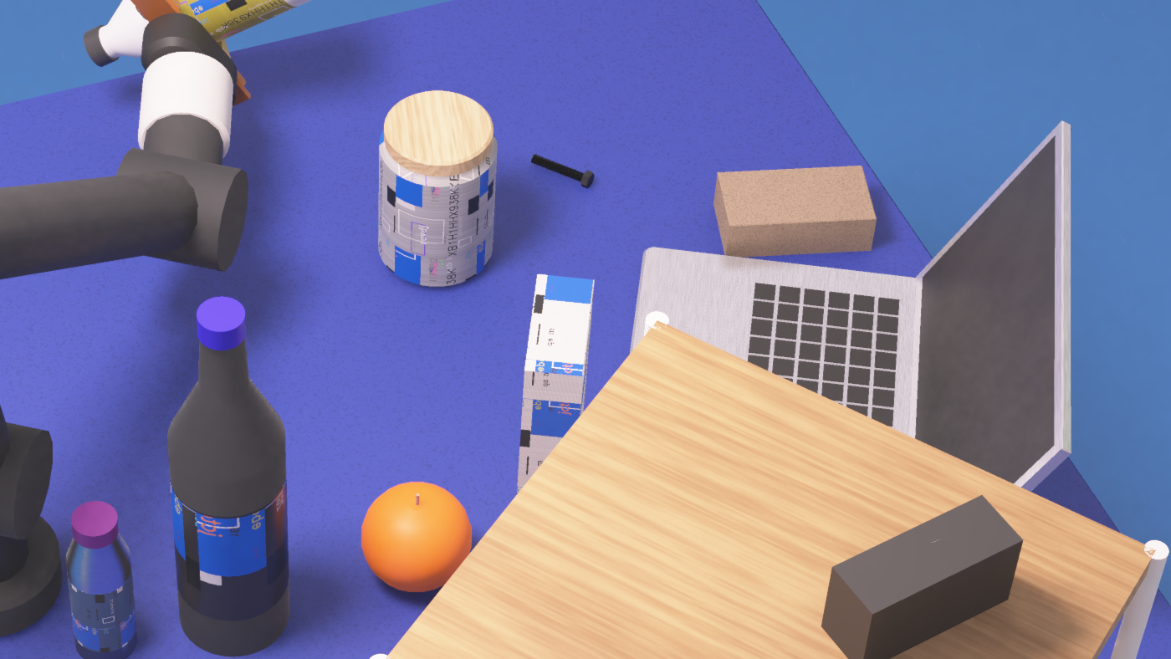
Looking at this photo, what's the depth of the block @ 922,582 in metres? -> 1.31 m
What distance is the jar @ 437,188 from the camera at in metres? -> 2.24 m
What distance is there between the block @ 922,582 and the box @ 794,212 in metres? -> 1.05 m
How far are the jar @ 437,188 and the bolt @ 565,171 from each other in metres? -> 0.19 m
